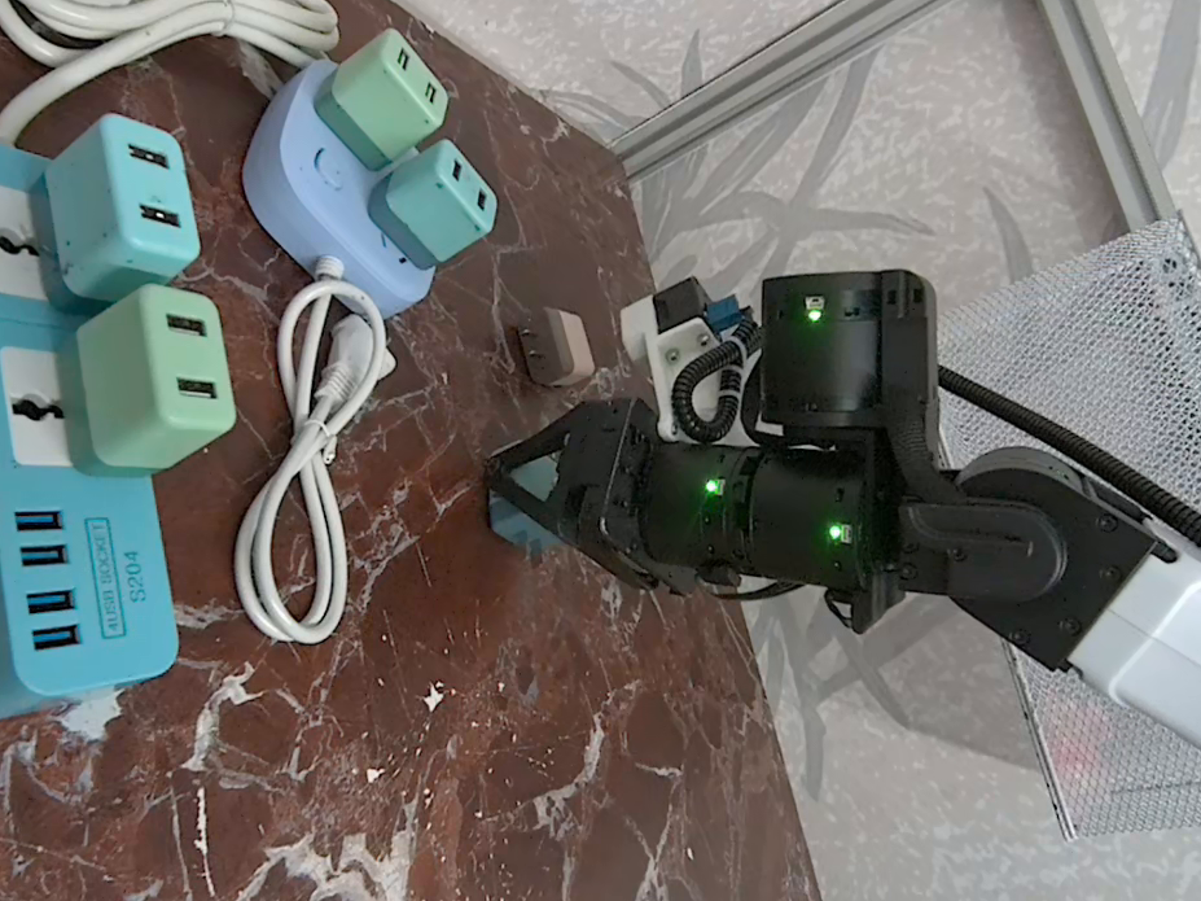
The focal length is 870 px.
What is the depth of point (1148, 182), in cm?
62.2
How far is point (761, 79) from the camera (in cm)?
77.7
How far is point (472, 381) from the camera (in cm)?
50.4
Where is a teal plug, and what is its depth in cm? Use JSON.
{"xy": [434, 208], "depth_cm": 40.6}
